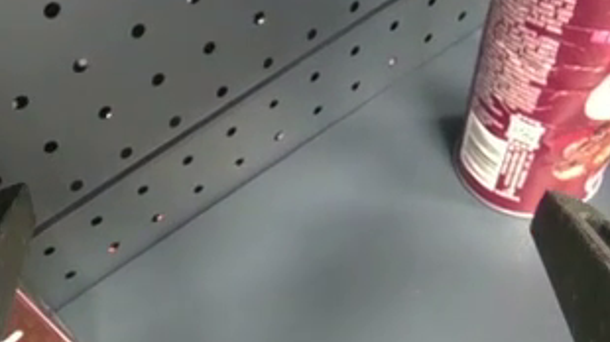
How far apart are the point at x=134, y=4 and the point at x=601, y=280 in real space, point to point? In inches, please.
Around 7.1 inches.
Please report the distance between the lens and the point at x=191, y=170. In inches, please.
Around 11.8 inches.
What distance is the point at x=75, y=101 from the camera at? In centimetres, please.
Around 23.7 centimetres.
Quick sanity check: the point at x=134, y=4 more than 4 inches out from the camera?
Yes.
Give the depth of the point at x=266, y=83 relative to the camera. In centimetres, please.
Around 30.0 centimetres.
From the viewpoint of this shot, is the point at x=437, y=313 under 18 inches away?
Yes.
